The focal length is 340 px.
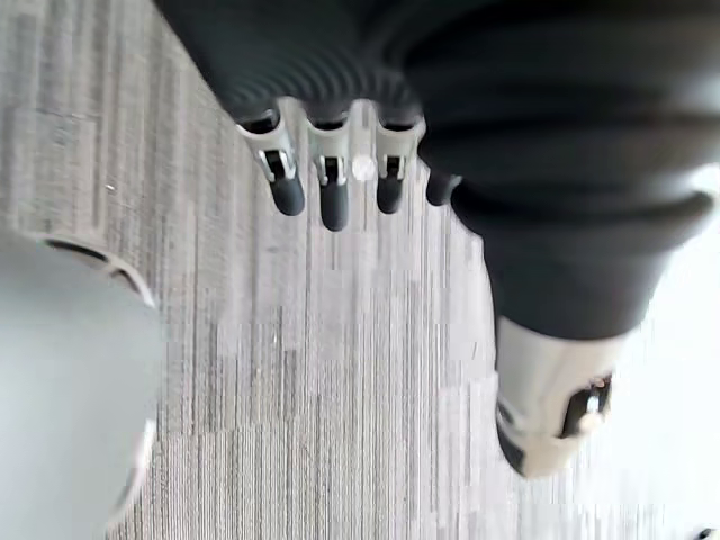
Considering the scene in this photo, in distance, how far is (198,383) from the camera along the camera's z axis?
0.517 meters

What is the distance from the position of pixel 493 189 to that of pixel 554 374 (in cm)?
4.0

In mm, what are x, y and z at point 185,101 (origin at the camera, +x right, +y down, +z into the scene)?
(-275, -264, 507)

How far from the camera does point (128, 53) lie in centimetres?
47.1

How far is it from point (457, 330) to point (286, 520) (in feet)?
1.679

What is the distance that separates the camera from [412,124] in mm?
148

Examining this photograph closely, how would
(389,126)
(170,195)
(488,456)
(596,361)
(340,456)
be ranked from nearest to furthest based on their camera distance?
(596,361), (389,126), (170,195), (340,456), (488,456)

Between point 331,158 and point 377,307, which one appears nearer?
point 331,158

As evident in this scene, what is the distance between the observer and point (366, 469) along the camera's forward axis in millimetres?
676

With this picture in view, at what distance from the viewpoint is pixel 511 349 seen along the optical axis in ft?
0.242

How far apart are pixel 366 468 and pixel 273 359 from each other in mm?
302

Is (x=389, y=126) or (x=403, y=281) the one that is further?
(x=403, y=281)

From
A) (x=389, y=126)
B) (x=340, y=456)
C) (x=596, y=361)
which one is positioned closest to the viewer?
(x=596, y=361)

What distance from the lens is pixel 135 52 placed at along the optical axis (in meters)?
0.475

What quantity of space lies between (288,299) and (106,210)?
0.281m

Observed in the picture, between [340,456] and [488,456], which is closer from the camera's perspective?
[340,456]

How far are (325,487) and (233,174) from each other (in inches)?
22.61

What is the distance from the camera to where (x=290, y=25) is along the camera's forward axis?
6.3cm

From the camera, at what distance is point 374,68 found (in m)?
0.069

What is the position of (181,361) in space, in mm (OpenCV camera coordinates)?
(-279, 121, 505)

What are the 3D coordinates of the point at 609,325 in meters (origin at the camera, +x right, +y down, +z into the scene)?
(0.045, 0.009, 0.064)

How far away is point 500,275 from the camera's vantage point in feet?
0.237

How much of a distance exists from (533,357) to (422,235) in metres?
0.702
